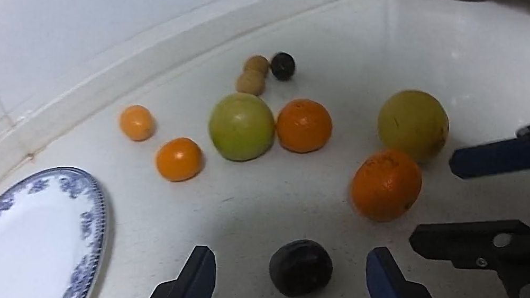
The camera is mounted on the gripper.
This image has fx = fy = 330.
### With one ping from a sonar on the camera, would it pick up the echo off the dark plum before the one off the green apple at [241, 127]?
yes

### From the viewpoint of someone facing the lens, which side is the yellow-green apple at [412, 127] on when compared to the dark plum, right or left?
left

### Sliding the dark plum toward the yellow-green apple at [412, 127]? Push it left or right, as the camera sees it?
right

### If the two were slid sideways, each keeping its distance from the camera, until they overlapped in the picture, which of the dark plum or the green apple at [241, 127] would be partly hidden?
the green apple

